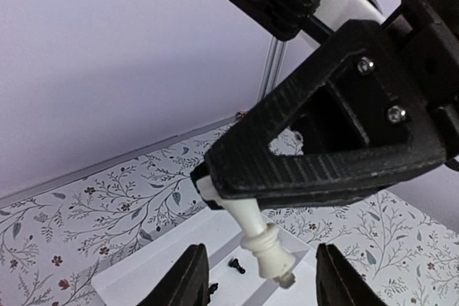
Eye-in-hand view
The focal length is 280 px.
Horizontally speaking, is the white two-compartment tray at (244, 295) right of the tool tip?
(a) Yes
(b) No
(b) No
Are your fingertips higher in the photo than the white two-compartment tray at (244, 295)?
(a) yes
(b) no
(a) yes
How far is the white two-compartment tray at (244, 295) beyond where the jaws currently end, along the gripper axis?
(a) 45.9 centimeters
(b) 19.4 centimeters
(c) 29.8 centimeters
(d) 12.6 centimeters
(d) 12.6 centimeters
